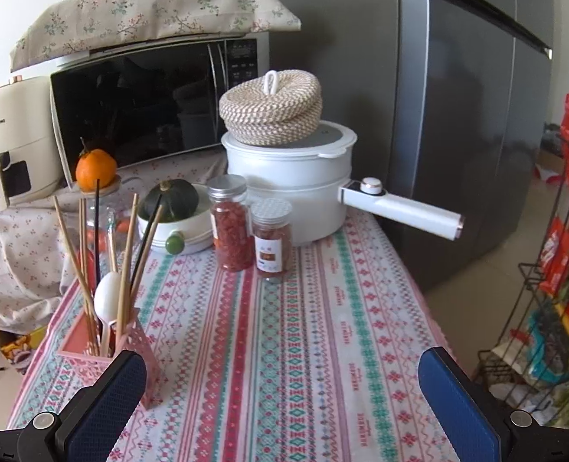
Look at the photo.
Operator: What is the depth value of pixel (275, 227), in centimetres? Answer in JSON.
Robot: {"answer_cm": 44.1}
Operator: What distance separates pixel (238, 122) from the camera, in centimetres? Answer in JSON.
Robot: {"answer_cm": 45.8}
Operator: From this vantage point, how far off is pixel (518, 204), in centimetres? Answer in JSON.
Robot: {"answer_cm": 106.1}
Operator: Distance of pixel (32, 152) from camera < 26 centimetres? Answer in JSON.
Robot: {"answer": false}
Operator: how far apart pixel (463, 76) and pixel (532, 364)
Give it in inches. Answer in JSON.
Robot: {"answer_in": 22.4}
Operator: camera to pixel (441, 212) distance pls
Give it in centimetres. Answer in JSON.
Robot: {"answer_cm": 45.4}
